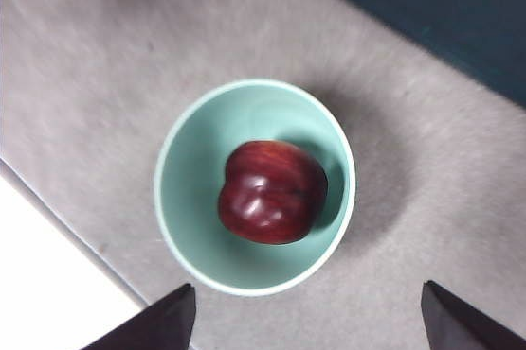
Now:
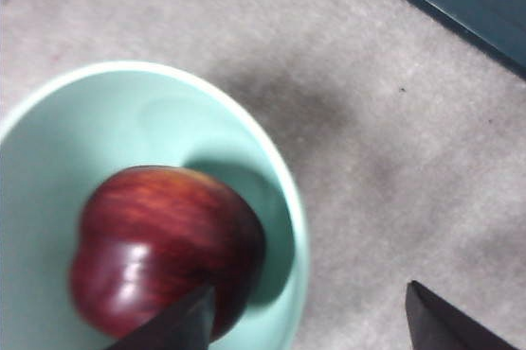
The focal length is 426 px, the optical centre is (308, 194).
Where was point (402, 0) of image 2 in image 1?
[405, 40]
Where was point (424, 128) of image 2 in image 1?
[421, 115]
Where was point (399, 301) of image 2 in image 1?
[409, 223]
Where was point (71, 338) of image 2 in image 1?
[208, 248]
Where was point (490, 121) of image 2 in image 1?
[461, 110]
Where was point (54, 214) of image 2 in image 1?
[197, 174]
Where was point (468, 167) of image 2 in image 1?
[449, 138]
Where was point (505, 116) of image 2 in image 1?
[470, 106]
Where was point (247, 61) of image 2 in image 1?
[310, 80]
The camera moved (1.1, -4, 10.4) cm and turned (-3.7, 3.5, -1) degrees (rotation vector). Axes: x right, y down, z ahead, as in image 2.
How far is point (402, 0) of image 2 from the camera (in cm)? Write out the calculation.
Match in image 1: (405, 40)
Lens distortion: small
Without the rotation = (405, 40) rotated by (3.7, -3.5, 1) degrees = (383, 12)
Shift in x = 383 - 402 = -19 px
Pixels from centre = 383 - 308 = 75 px
Depth = (focal length * move right - pixels from centre * move ahead) / shift = (426 * 1.1 - 75 * 10.4) / (-19) = (468.6 - 780) / (-19) = -311.4 / (-19) = 16.4 cm
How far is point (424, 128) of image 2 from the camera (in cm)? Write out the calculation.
Match in image 1: (421, 115)
Lens distortion: small
Without the rotation = (421, 115) rotated by (3.7, -3.5, 1) degrees = (397, 89)
Shift in y = 89 - 128 = -39 px
Pixels from centre = 89 - 194 = -105 px
Depth = (focal length * move down - pixels from centre * move ahead) / shift = (426 * (-4) - (-105) * 10.4) / (-39) = (-1704 - (-1092)) / (-39) = -612 / (-39) = 15.7 cm
